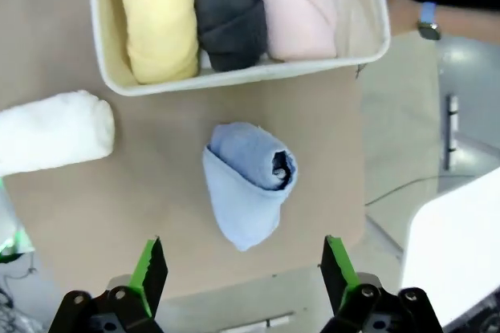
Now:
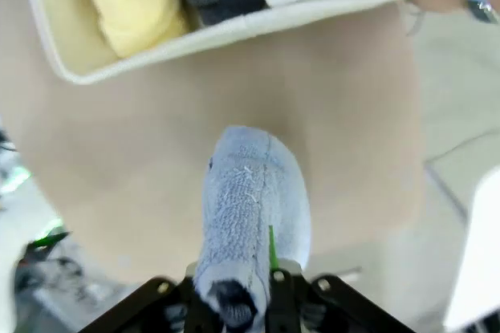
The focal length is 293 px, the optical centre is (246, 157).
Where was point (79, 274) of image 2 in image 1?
[10, 305]
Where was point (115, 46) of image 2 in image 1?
[139, 73]
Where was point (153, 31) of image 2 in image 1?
[177, 66]
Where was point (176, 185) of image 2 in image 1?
[155, 206]
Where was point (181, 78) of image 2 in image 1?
[177, 109]
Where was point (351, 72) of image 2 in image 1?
[313, 119]
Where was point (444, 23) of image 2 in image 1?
[380, 83]
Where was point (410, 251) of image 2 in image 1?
hidden
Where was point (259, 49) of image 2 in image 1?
[245, 94]
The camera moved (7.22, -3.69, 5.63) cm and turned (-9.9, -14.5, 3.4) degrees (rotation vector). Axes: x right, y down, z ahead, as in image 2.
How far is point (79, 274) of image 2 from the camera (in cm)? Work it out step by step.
Same point in image 1: (10, 305)
Lens distortion: too large to triangulate
Estimated depth ≈ 195.7 cm
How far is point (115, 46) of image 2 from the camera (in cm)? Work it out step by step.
Same point in image 1: (139, 73)
Lens distortion: too large to triangulate
Estimated depth ≈ 23.8 cm
